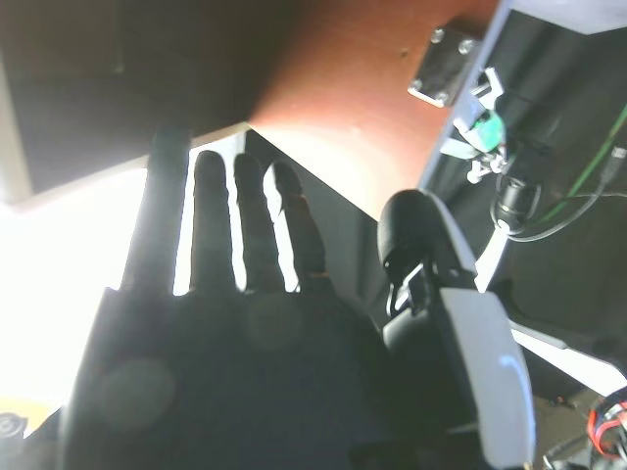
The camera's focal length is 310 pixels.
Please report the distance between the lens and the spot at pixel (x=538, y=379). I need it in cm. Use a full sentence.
The estimated depth of the spot at pixel (x=538, y=379) from the camera is 103.1 cm.
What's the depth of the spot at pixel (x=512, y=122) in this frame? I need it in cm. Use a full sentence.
The camera sees the spot at pixel (x=512, y=122) at a depth of 80.0 cm.
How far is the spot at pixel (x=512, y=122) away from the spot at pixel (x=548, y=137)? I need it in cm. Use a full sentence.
As the crow flies, the spot at pixel (x=512, y=122) to the spot at pixel (x=548, y=137) is 10.4 cm.
